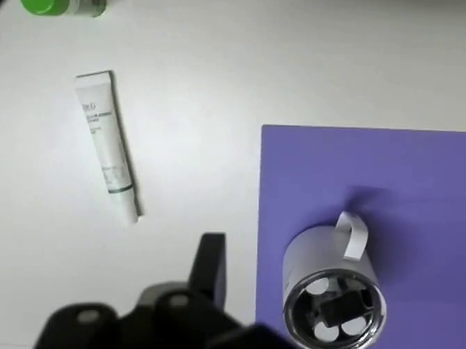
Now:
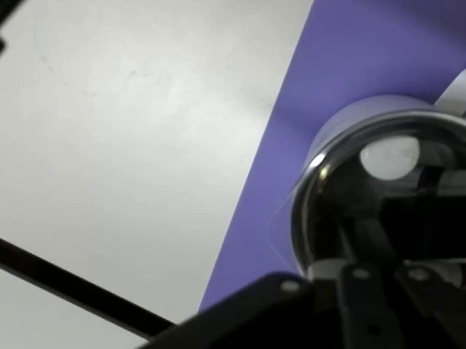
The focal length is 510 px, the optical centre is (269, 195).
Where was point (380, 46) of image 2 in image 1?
[299, 205]
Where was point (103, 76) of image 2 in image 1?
[164, 261]
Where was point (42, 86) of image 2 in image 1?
[133, 276]
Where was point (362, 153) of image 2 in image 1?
[305, 287]
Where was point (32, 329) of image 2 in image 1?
out of view
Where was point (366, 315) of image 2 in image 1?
on the gripper
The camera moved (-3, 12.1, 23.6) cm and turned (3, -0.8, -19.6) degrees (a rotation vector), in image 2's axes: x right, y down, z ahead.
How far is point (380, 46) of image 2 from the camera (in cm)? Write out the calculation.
Same point in image 1: (299, 205)
Lens distortion: small
Without the rotation = (299, 205) rotated by (-3, 0.8, 19.6) degrees = (296, 242)
Disparity in y = 242 − 46 = 196 px
Pixels from centre = 242 − 195 = 47 px
Depth = (focal length × move down − pixels from centre × move ahead) / disparity = (510 × 12.1 − 47 × 23.6) / 196 = (6171 − 1109.2) / 196 = 5061.8 / 196 = 25.8 cm
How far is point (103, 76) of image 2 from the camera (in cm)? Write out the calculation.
Same point in image 1: (164, 261)
Lens distortion: small
Without the rotation = (164, 261) rotated by (-3, 0.8, 19.6) degrees = (150, 249)
Disparity in y = 249 − 76 = 173 px
Pixels from centre = 249 − 195 = 54 px
Depth = (focal length × move down − pixels from centre × move ahead) / disparity = (510 × 12.1 − 54 × 23.6) / 173 = (6171 − 1274.4) / 173 = 4896.6 / 173 = 28.3 cm
